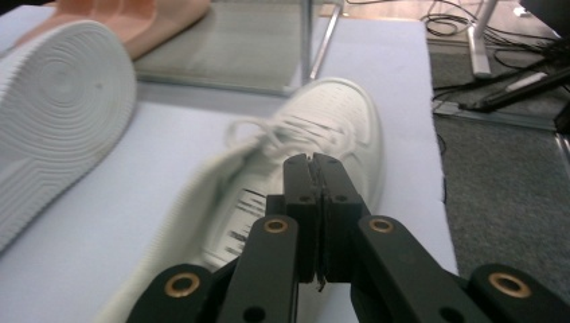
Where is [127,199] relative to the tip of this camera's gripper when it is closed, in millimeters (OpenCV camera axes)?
(-151, 28, 151)

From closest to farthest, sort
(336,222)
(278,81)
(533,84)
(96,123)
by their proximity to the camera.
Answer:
(336,222) < (96,123) < (278,81) < (533,84)

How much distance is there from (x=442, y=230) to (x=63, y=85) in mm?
339

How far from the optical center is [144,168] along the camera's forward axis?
0.285m

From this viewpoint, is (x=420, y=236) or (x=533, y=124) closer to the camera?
(x=420, y=236)

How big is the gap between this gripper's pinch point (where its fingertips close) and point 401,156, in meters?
0.187

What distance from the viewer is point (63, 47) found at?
253mm

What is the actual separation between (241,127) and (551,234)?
41.80 inches

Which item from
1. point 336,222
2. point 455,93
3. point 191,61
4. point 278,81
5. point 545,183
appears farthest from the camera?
point 455,93

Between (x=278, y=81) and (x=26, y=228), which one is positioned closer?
(x=26, y=228)

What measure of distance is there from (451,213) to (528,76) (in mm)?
854

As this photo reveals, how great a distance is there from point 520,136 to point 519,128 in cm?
4.6

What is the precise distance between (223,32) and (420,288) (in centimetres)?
46.4

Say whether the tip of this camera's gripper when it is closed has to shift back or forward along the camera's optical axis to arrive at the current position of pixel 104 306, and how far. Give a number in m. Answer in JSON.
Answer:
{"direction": "forward", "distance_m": 0.093}

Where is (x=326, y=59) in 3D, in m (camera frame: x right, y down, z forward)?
(0.054, -0.132, 0.382)

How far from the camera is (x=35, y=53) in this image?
0.234m

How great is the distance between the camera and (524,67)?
131.3cm

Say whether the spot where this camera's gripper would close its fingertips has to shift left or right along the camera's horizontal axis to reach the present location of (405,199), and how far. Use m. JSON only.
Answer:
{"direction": "right", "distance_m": 0.091}

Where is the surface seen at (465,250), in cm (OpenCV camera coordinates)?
(54.5, 27.0, 87.2)

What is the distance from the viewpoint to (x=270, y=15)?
469 millimetres

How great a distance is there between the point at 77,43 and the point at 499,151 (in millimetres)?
1301

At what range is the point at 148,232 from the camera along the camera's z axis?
24.0 cm

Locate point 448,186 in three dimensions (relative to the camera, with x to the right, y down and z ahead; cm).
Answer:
(57.4, 8.8, 102.0)

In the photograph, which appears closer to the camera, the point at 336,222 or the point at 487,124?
the point at 336,222

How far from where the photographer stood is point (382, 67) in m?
0.362

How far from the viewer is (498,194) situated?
982mm

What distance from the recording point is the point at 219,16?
1.581 feet
